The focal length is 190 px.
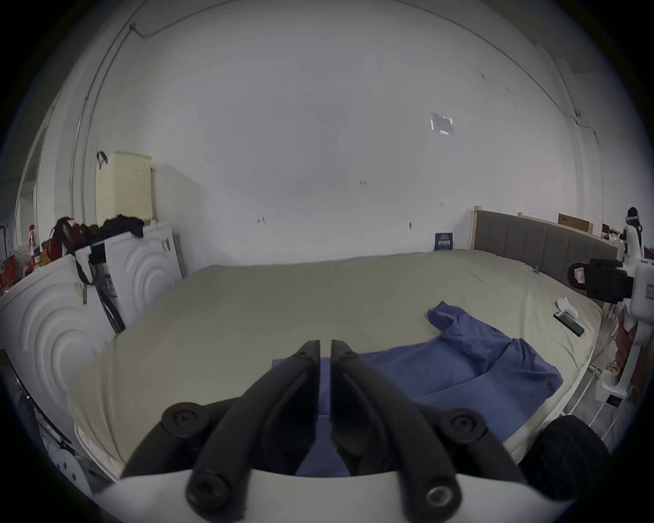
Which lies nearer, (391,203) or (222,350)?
(222,350)

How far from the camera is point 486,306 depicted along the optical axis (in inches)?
20.71

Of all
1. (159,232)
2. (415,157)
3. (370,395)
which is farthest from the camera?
(415,157)

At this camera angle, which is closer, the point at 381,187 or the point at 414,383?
the point at 414,383

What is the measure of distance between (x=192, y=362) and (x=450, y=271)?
1104mm

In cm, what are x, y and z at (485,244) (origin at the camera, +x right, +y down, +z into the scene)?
(116.5, -12.8, 111.2)

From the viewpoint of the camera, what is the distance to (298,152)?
1.038 metres

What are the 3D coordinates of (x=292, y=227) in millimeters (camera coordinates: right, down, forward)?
(-214, -213, 1169)

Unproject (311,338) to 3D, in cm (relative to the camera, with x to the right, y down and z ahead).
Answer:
(-4.1, 20.3, 48.5)

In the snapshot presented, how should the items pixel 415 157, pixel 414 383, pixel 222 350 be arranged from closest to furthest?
pixel 414 383 → pixel 222 350 → pixel 415 157

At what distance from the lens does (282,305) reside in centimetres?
65.9

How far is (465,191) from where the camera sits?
120.7cm

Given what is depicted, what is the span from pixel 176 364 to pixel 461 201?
183.7 cm

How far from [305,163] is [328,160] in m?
0.146

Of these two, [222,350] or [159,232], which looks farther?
[159,232]

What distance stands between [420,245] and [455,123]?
3.486 ft

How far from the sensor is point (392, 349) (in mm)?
418

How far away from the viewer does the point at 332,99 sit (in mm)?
948

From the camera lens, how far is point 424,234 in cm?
127.5

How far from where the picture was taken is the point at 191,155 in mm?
946

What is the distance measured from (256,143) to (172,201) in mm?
708

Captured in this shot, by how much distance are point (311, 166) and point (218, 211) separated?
2.136ft

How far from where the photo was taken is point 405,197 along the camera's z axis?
1.187 m
